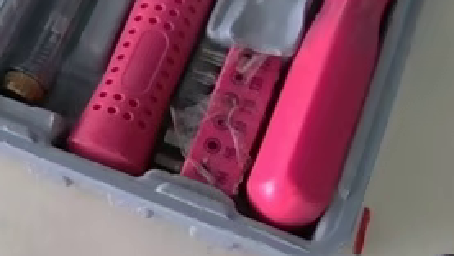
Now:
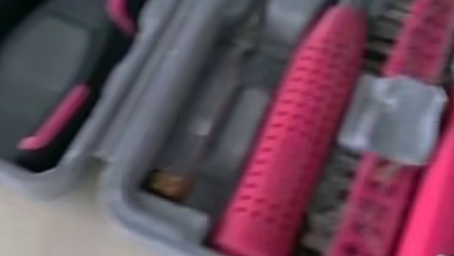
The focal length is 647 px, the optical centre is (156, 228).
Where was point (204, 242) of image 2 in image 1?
[55, 142]
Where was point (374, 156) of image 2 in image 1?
[241, 49]
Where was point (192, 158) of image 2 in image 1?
[47, 56]
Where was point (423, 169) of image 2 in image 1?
[291, 61]
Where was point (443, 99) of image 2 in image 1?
out of view
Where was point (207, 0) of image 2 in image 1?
out of view
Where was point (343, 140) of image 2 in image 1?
[209, 32]
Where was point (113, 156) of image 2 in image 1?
out of view
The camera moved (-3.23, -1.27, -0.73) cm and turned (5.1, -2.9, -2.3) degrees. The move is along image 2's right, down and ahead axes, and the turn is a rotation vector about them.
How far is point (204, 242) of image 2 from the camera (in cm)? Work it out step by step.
Match in image 1: (55, 142)
Lens distortion: small
Corrected for the turn = (55, 142) rotated by (-5.1, 2.9, 2.3) degrees = (91, 197)
Shift in x = 91 − 204 = -113 px
Pixels from centre = 91 − 156 = -65 px
Depth = (focal length × move right − pixels from centre × move ahead) ÷ shift = (647 × (-3.23) − (-65) × (-0.73)) ÷ (-113) = (-2089.81 − 47.45) ÷ (-113) = -2137.26 ÷ (-113) = 18.9 cm
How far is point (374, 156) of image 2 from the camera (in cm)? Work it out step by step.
Match in image 1: (241, 49)
Lens distortion: small
Corrected for the turn = (241, 49) rotated by (-5.1, 2.9, 2.3) degrees = (278, 113)
Shift in x = 278 − 374 = -96 px
Pixels from centre = 278 − 156 = 122 px
Depth = (focal length × move right − pixels from centre × move ahead) ÷ shift = (647 × (-3.23) − 122 × (-0.73)) ÷ (-96) = (-2089.81 − (-89.06)) ÷ (-96) = -2000.75 ÷ (-96) = 20.8 cm
